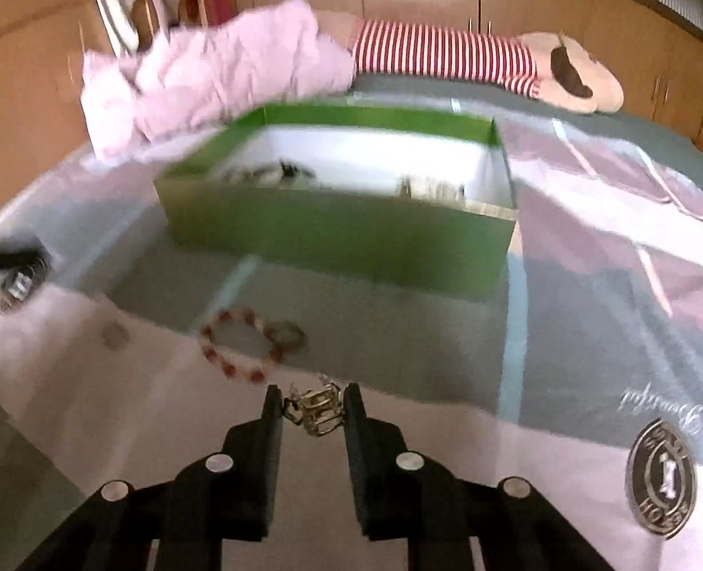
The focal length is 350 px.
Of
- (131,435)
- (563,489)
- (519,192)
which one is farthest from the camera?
(519,192)

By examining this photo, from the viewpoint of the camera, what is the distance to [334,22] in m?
0.792

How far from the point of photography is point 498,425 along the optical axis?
0.567ft

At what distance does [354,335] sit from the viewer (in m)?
0.221

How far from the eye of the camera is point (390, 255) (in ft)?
0.782

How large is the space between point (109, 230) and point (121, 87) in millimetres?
382

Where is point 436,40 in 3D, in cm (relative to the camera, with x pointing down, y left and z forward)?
(-67.4, -25.1, 78.3)

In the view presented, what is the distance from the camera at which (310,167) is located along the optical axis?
390 millimetres

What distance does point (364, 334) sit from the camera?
0.222 meters

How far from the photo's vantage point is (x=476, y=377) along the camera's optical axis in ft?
0.644

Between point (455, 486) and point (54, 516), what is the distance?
22.3 cm

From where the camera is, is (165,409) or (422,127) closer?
(165,409)

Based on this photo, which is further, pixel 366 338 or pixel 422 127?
pixel 422 127

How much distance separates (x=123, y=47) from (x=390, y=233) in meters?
0.802

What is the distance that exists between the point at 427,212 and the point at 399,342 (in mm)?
81

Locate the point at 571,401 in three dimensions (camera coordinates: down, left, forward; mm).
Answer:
(68, -138, 179)

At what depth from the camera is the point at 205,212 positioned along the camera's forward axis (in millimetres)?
257

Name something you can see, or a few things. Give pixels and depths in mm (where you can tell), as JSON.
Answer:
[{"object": "green box", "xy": [337, 237], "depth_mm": 240}, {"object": "bead bracelet", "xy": [241, 352]}]
